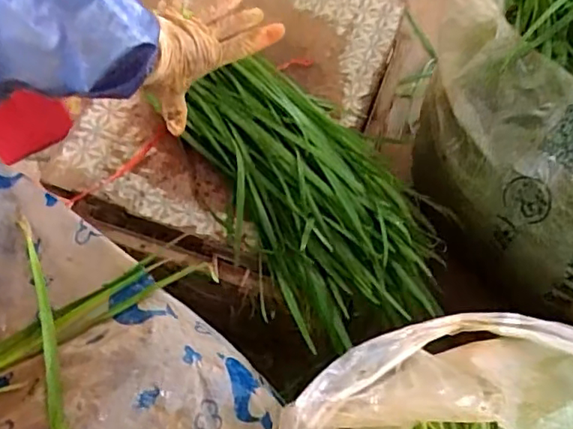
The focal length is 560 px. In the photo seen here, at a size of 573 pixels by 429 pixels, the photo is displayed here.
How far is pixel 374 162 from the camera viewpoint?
0.594 meters

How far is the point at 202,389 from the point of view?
0.368m

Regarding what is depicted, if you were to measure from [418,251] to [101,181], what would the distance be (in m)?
0.345

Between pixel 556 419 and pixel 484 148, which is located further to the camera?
pixel 484 148

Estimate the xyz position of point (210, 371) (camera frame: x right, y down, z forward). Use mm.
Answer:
(-51, 105, 377)

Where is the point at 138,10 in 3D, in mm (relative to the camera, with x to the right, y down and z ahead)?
(-112, -153, 425)

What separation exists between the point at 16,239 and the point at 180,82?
198 millimetres

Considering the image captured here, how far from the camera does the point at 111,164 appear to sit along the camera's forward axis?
0.622 meters

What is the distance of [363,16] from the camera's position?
0.705 m

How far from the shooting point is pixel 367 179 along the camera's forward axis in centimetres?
57.9

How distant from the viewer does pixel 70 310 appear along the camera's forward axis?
401 mm

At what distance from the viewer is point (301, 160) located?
1.867 ft

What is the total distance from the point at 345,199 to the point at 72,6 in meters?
0.301

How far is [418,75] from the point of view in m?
0.982

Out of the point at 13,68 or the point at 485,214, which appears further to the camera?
the point at 485,214

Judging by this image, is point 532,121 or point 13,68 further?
point 532,121

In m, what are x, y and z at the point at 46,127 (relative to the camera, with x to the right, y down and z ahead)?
(-0.370, -0.134, 0.873)

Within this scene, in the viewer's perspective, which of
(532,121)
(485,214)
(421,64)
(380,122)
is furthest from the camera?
(421,64)

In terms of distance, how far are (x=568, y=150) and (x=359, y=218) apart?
7.77 inches

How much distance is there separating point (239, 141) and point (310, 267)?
5.83 inches

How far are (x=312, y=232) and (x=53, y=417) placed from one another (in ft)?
0.955

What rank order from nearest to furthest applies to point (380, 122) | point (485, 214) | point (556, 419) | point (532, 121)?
point (556, 419), point (532, 121), point (485, 214), point (380, 122)

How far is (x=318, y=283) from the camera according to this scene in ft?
1.884
